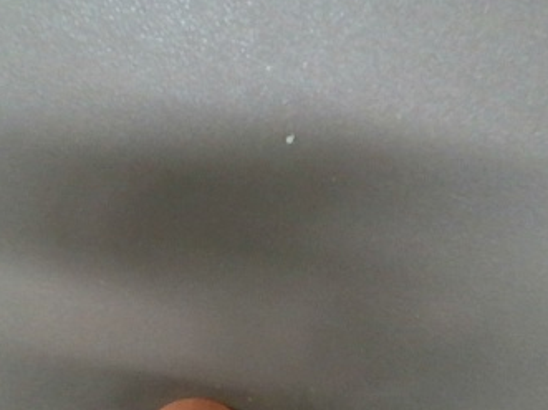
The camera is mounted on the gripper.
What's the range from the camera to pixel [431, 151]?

approximately 14.4 centimetres

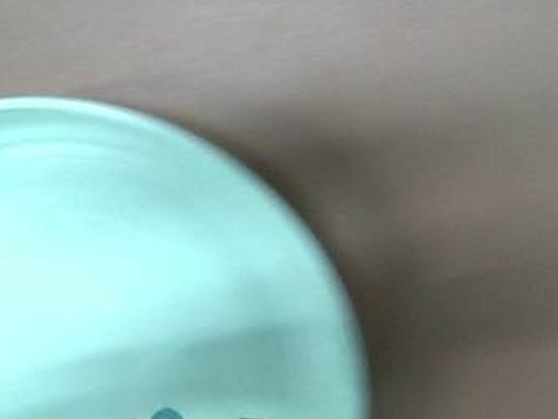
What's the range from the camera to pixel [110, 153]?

approximately 19.6 centimetres

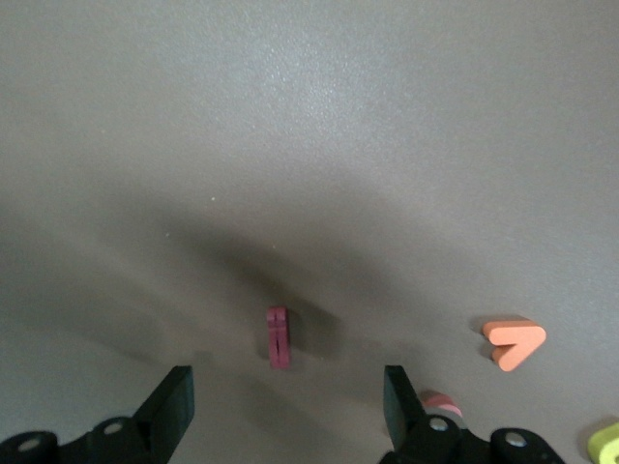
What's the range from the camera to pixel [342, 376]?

approximately 17.4 centimetres

